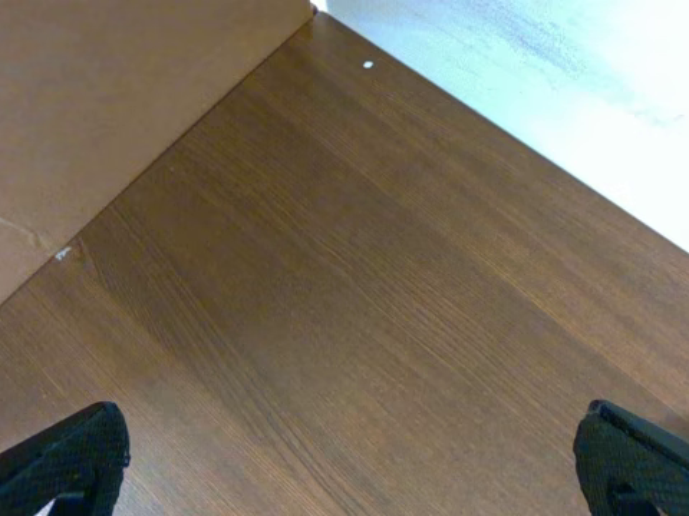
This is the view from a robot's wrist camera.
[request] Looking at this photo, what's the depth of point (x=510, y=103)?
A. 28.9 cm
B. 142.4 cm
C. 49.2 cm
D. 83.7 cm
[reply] C
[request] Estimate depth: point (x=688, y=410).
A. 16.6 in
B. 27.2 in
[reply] A
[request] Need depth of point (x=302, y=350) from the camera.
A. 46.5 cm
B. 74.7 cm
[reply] A
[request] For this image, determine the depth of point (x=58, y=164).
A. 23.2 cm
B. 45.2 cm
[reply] B
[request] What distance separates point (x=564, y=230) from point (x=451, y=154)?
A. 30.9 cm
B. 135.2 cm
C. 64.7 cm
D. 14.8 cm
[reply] D
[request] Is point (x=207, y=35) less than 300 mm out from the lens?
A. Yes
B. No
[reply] B
